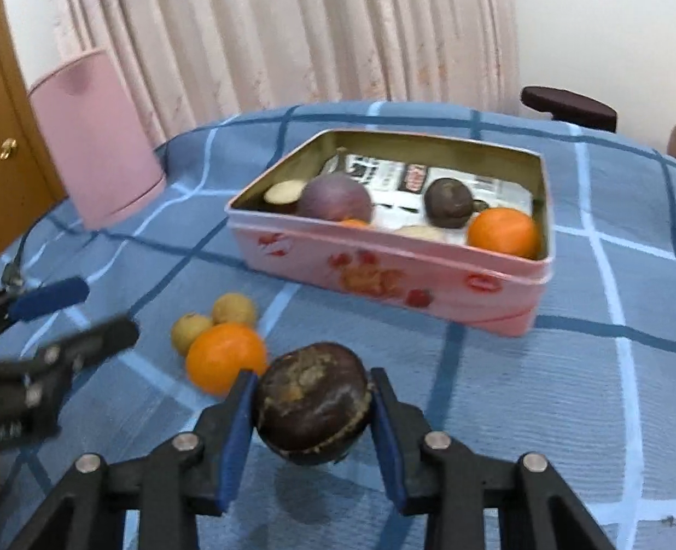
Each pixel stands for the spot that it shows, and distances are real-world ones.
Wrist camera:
How far apart, point to point, are the point at (262, 24) and the point at (471, 341)?
Answer:
49.0 in
How far apart, point to point, are the point at (516, 431) and the point at (396, 163)?
Answer:
9.7 in
How far apart, point to point, are the point at (221, 208) and the point at (227, 342)?
Answer:
8.4 in
Of the point at (471, 341) and the point at (516, 431), which lies nearer to the camera?
Answer:
The point at (516, 431)
For my depth test, please say which of the point at (227, 342) and the point at (221, 208) is the farther object.
Answer:
The point at (221, 208)
Which sits closer to the camera, the point at (122, 481) or the point at (396, 163), in this frame?
Answer:
The point at (122, 481)
